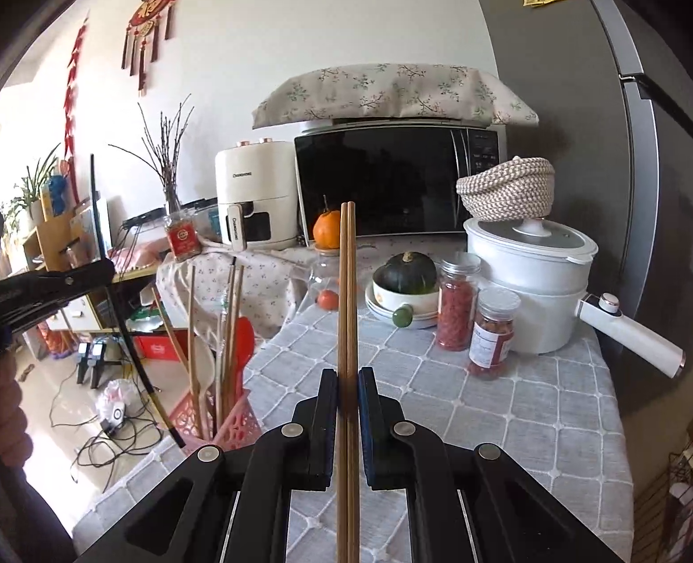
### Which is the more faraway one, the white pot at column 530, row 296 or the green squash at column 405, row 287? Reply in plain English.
Out of the white pot at column 530, row 296 and the green squash at column 405, row 287, the one further from the camera is the green squash.

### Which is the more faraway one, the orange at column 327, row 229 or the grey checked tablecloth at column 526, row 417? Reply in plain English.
Out of the orange at column 327, row 229 and the grey checked tablecloth at column 526, row 417, the one further from the camera is the orange.

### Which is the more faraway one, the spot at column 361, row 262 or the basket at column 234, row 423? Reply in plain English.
Out of the spot at column 361, row 262 and the basket at column 234, row 423, the one further from the camera is the spot at column 361, row 262.

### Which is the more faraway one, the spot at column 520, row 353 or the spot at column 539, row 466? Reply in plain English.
Out of the spot at column 520, row 353 and the spot at column 539, row 466, the one further from the camera is the spot at column 520, row 353.

